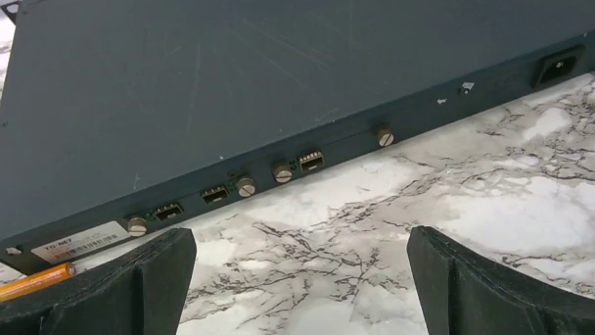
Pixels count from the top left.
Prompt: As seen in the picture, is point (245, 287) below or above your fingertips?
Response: Point (245, 287) appears below the fingertips in the picture.

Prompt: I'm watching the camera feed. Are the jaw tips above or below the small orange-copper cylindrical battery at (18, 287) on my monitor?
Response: In the photo, the jaw tips are above the small orange-copper cylindrical battery at (18, 287).

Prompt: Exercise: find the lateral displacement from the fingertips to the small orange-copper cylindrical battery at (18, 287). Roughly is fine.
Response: I'd say 17 cm left.

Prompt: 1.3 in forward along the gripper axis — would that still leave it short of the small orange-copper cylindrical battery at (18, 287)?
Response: no

